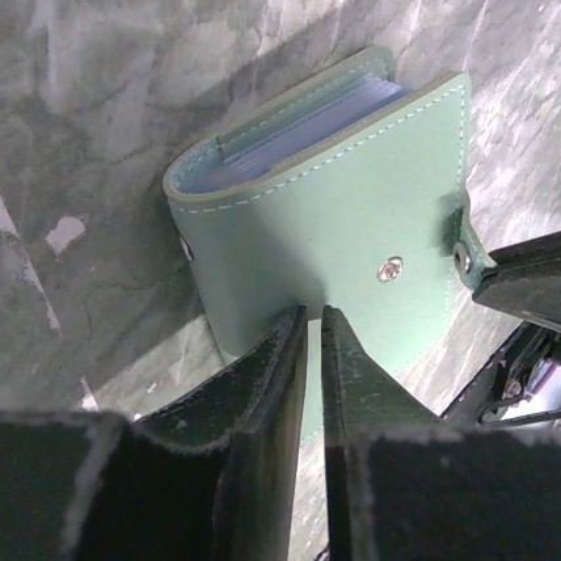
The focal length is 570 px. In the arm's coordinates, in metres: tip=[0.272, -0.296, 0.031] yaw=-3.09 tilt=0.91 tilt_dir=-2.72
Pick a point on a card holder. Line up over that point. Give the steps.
Card holder: pixel (329, 232)
Where the gripper would land: (255, 283)
Error right in the picture: about 0.002 m
Error up in the picture: about 0.027 m
Picture right, in the arm's axes = (cos(yaw), sin(yaw)) = (cos(-3.09), sin(-3.09)) = (-0.999, -0.052)
Picture up, in the arm's axes = (-sin(yaw), cos(yaw)) = (0.052, -0.999)
Move = error right * picture right + error up * picture up = 0.002 * (-0.999, -0.052) + 0.027 * (0.052, -0.999) = (-0.001, -0.027) m
Goal = tip + move = (0.272, -0.296) + (-0.001, -0.027) = (0.271, -0.323) m
Distance to move = sqrt((-0.001)^2 + (-0.027)^2) = 0.027 m
Lined up to begin with (within 0.02 m)? 0.027 >= 0.02, so no
